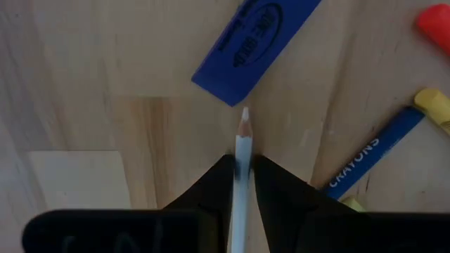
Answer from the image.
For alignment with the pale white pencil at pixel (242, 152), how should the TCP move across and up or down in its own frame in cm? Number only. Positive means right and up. -0.3, 1.0
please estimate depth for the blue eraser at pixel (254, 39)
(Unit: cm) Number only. 7.9
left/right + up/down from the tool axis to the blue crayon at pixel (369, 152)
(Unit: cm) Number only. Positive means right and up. 5.5, 1.0
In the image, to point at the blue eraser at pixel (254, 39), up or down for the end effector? up
